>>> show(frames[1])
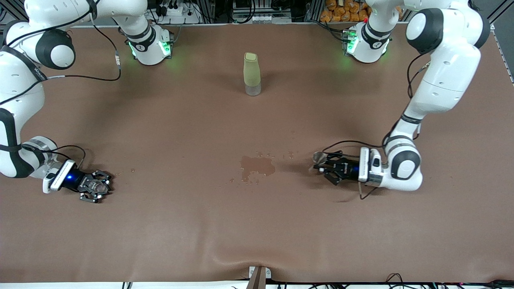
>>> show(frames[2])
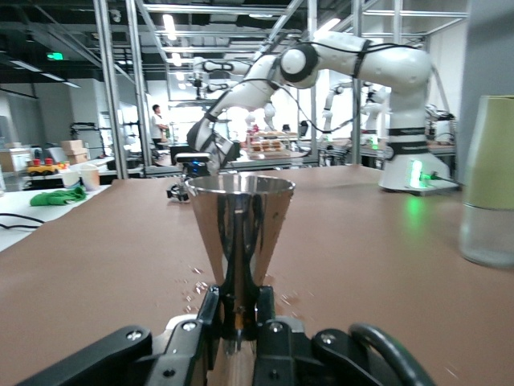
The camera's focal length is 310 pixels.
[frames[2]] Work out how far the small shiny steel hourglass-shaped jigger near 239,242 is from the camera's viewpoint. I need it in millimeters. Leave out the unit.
115
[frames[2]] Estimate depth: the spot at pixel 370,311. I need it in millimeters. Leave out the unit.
346
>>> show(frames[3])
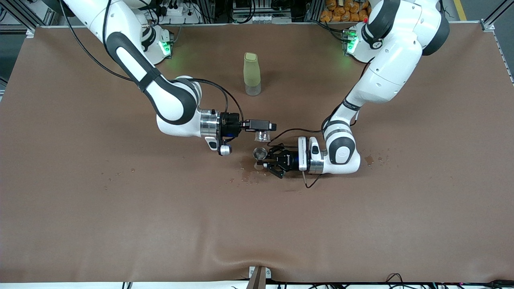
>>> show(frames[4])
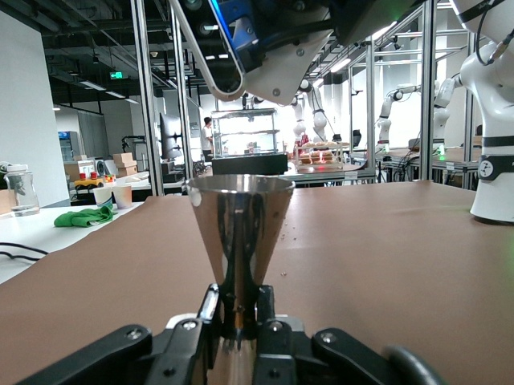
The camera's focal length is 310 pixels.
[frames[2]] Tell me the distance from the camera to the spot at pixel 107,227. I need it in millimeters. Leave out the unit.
727
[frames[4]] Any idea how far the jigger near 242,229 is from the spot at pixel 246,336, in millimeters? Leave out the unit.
57
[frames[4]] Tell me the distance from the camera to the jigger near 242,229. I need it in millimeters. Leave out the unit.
115
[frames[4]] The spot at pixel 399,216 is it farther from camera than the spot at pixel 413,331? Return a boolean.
True
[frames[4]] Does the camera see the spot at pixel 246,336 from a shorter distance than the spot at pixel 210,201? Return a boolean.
False
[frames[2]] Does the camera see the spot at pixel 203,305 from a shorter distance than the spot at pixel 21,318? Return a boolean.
True
